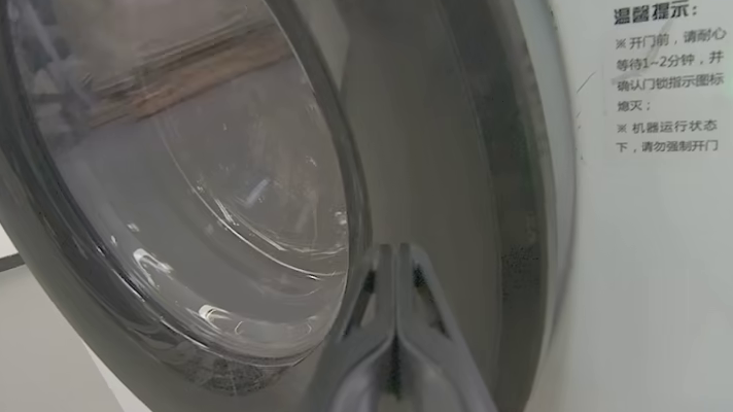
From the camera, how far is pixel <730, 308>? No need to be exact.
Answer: 16 cm
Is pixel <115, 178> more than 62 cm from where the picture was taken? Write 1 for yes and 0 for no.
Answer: 0
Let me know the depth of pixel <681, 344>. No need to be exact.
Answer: 18 cm
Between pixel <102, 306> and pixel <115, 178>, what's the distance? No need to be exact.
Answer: 10 cm
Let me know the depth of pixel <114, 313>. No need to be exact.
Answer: 41 cm
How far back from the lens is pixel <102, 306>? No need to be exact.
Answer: 41 cm
